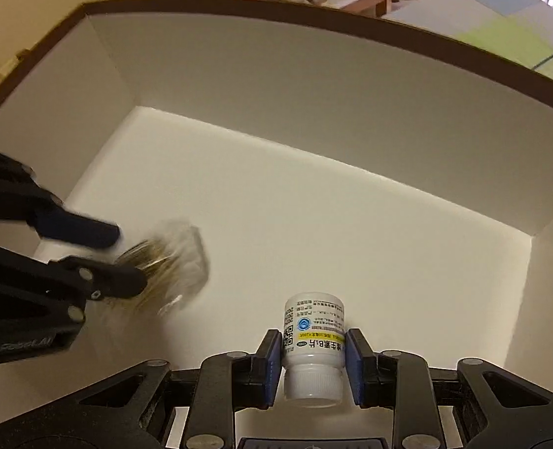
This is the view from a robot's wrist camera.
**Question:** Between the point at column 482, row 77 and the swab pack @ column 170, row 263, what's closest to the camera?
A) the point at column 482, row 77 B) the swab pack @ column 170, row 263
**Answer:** A

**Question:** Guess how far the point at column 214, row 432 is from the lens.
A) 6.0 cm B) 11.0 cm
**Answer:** A

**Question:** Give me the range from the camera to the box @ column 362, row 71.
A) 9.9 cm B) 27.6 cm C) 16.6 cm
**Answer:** C

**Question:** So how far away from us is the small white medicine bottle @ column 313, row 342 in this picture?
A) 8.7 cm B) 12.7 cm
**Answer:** B

